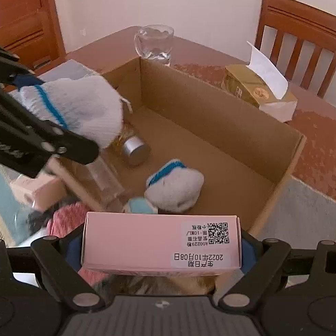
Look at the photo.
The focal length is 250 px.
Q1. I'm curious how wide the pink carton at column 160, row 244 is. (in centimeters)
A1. approximately 2.8 centimeters

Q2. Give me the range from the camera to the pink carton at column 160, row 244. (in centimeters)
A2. approximately 10.7 centimeters

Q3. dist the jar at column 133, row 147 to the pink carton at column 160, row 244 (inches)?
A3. approximately 10.0 inches

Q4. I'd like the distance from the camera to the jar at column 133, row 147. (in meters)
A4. approximately 0.349 meters

